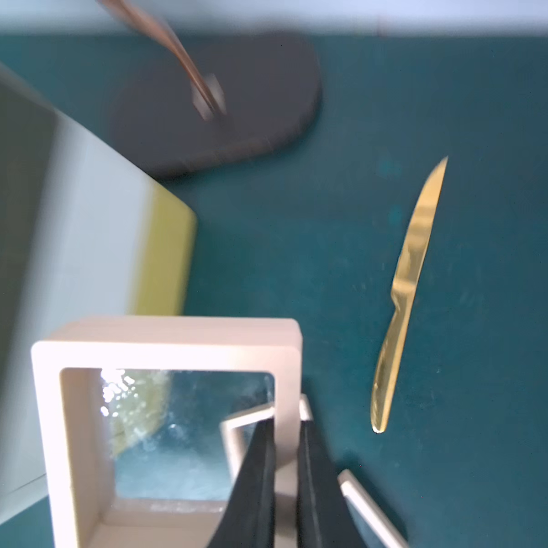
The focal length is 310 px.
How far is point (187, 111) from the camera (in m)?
0.293
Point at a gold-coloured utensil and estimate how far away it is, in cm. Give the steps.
Pixel: (411, 259)
Endpoints: (373, 427), (431, 173)
Size in the image = √((431 − 373)² + (427 − 173)²) = 261 px
True size ≈ 20.5 cm
Distance = focal length × true size / size in the image = 310 × 20.5 / 261 = 24.3 cm
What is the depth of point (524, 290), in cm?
24.4
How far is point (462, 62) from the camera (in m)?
0.279
